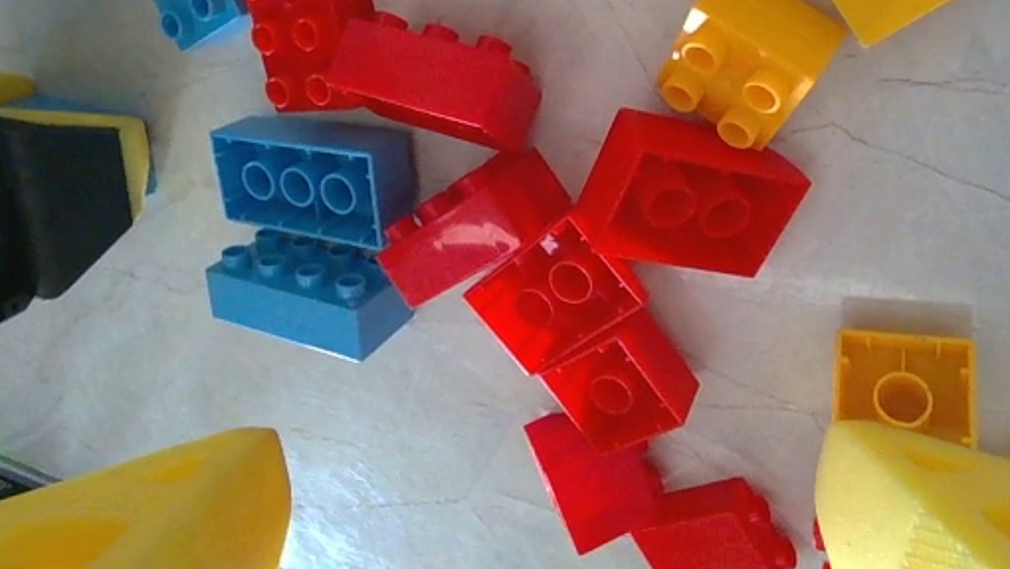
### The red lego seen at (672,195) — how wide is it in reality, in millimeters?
Roughly 35 mm.

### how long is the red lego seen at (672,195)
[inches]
Estimated 2.0 in.

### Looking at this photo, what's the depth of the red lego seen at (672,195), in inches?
Estimated at 7.6 in.

